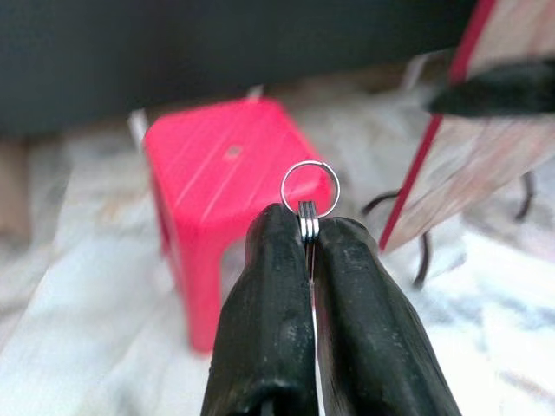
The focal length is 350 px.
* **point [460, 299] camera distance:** 96.5 cm
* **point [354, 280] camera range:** 6.4 cm
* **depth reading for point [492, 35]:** 39.5 cm
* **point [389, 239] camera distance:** 69.3 cm
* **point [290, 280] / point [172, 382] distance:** 86.1 cm
